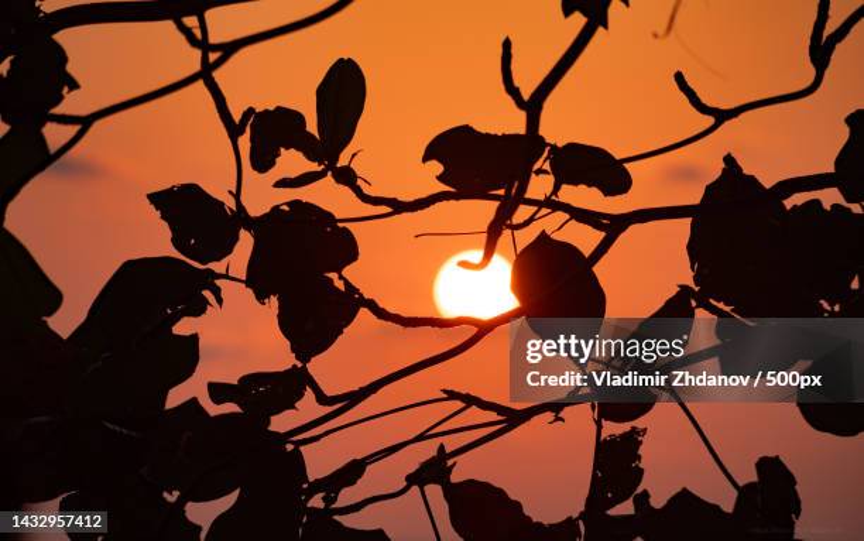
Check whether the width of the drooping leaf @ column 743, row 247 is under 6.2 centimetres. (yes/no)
no
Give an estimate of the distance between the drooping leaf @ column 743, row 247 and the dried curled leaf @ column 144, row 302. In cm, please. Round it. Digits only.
48
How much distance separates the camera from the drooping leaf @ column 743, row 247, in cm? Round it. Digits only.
119
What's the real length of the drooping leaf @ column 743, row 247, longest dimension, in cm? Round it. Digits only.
13
